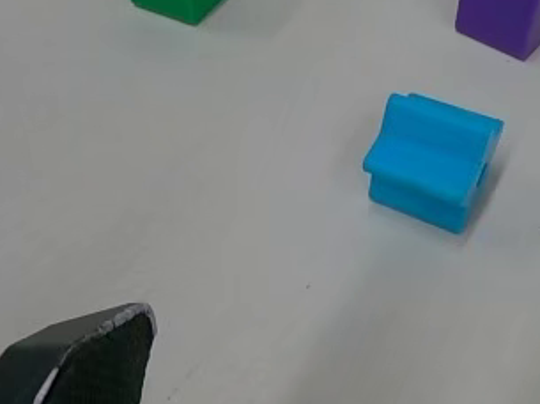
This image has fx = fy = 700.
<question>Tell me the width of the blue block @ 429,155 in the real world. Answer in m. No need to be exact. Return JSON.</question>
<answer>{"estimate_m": 0.03}</answer>
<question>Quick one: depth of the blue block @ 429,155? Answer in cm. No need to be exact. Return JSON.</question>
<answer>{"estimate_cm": 19}</answer>
